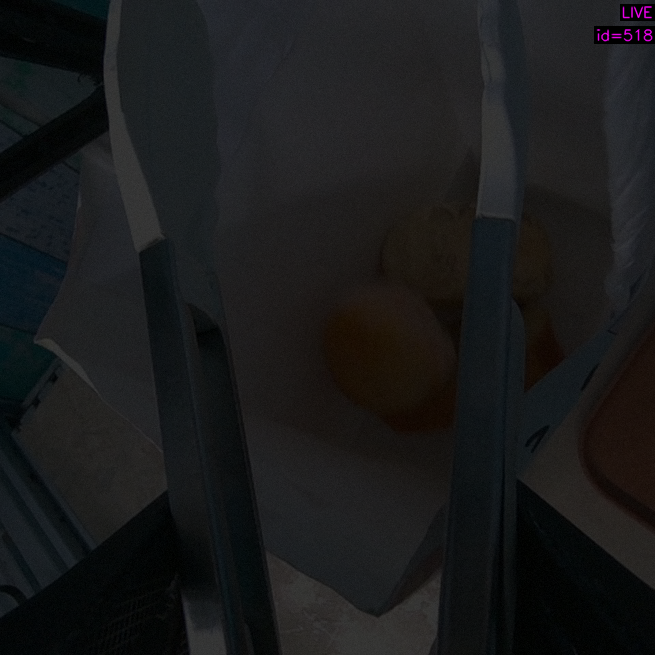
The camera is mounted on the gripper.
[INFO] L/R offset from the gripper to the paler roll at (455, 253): 58 millimeters to the right
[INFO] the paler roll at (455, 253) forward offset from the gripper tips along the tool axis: 201 millimeters
